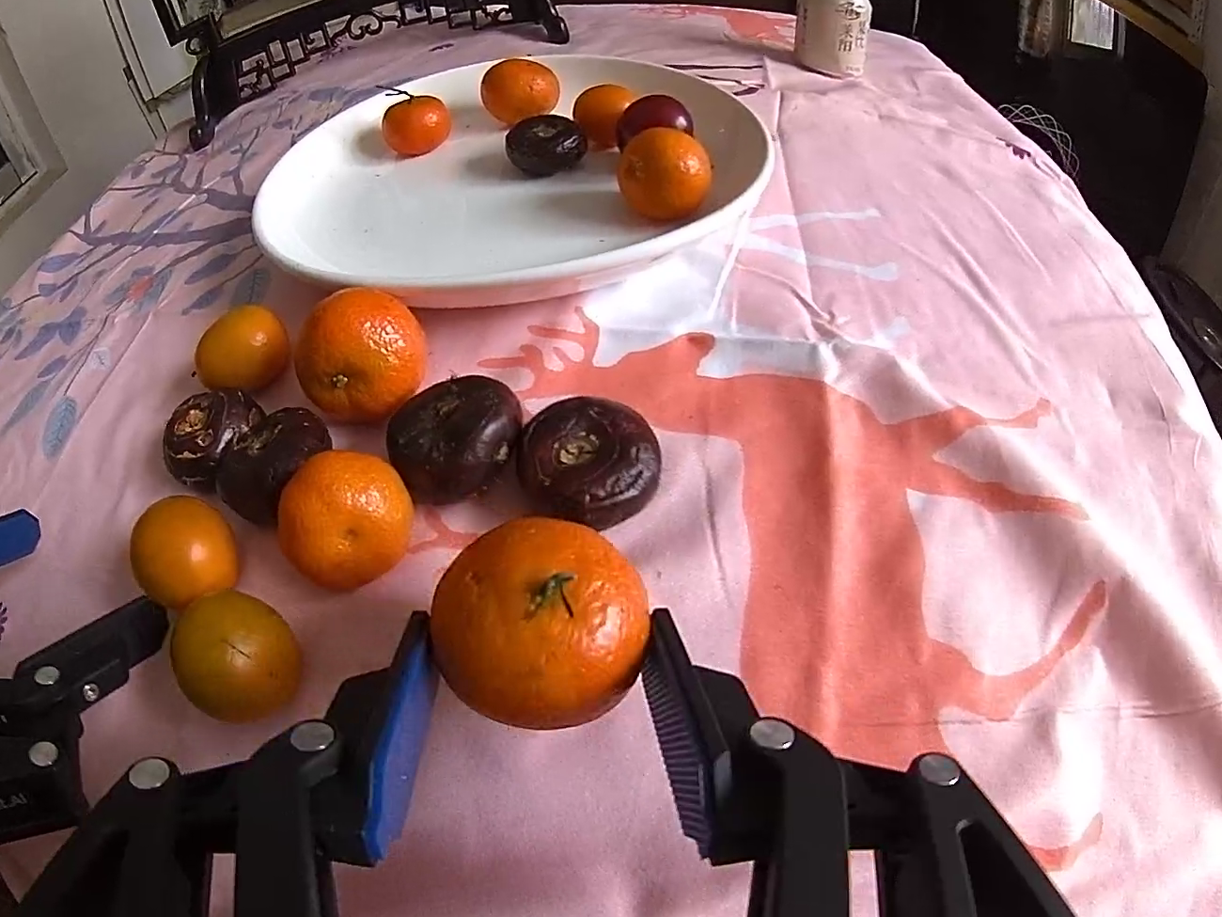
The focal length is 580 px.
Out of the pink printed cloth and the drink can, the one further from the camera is the drink can.
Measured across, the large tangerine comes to 0.041 m.
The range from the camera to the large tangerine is 0.099 m.
